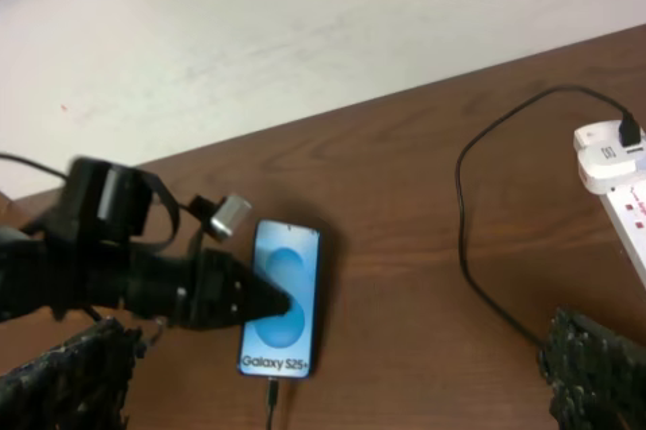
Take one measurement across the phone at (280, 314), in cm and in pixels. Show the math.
Actual size ~ 15.6 cm
Edge pixels: (273, 376), (292, 225)
Size in the image = sqrt((292 - 273)**2 + (376 - 225)**2) = 152 px
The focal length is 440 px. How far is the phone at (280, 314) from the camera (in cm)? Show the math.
Depth = focal length * actual size / size in the image = 440 * 15.6 / 152 = 45.2 cm
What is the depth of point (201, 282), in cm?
37.6
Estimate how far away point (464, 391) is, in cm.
38.8
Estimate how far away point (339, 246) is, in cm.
55.6
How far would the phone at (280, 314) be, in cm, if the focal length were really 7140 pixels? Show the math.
Depth = focal length * actual size / size in the image = 7140 * 15.6 / 152 = 732.8 cm
